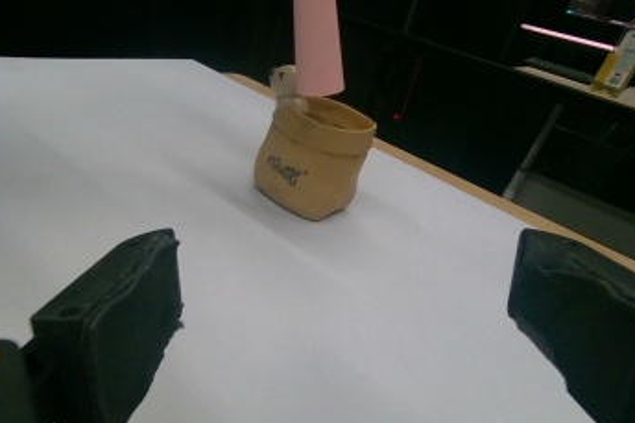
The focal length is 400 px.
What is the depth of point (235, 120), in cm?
46.6
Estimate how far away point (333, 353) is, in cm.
20.9
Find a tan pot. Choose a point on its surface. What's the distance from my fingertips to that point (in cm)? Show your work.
Where the fingertips would meet: pixel (342, 245), depth ≈ 11.2 cm
Tan pot: pixel (316, 146), depth ≈ 28.4 cm
Forward = object depth − fingertip depth = 28.4 − 11.2 = 17.2 cm
Right of the fingertips ≈ -0.5 cm
Down from the fingertips ≈ -5.9 cm
Distance = √(forward² + right² + down²) = √(17.2² + (-0.5)² + (-5.9)²) = 18.2 cm
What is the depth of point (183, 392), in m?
0.172
